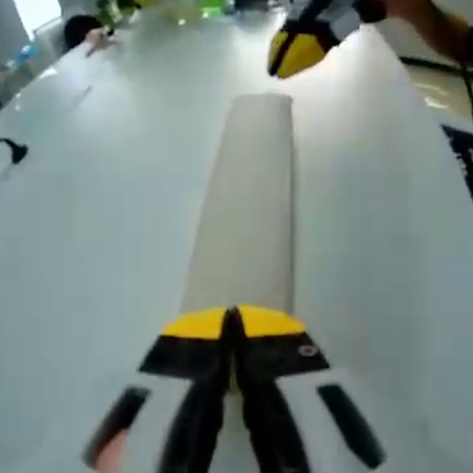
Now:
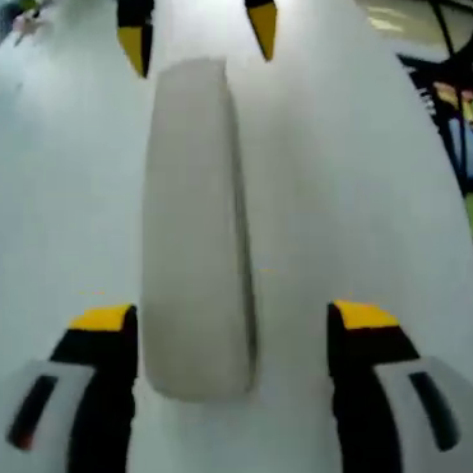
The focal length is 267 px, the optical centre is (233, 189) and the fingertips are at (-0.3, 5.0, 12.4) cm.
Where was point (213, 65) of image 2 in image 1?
[282, 101]
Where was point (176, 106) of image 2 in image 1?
[246, 130]
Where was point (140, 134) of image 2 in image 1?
[203, 154]
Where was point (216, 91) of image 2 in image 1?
[284, 122]
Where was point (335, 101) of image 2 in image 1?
[383, 153]
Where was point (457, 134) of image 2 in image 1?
out of view
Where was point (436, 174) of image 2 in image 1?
[465, 234]
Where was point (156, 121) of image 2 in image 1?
[226, 139]
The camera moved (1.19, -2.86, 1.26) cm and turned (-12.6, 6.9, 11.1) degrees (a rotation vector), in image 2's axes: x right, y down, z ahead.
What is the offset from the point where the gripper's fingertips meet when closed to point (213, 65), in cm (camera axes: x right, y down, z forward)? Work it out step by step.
Match in image 1: (282, 101)
Lens distortion: too large to triangulate
Depth ≈ 19.5 cm
Right of the camera ≈ -1.6 cm
Down from the camera ≈ -9.8 cm
From the fingertips = (right, down, depth) - fingertips = (-1.6, -9.8, 19.5) - (-0.3, 5.0, 12.4) = (-1.3, -14.8, 7.1) cm
Between the fingers? no
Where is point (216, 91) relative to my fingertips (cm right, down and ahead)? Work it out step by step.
Match in image 1: (284, 122)
Lens distortion: too large to triangulate
Depth ≈ 18.2 cm
Right of the camera ≈ -1.2 cm
Down from the camera ≈ -7.1 cm
From the fingertips = (right, down, depth) - fingertips = (-1.2, -7.1, 18.2) - (-0.3, 5.0, 12.4) = (-0.9, -12.1, 5.8) cm
Between the fingers? no
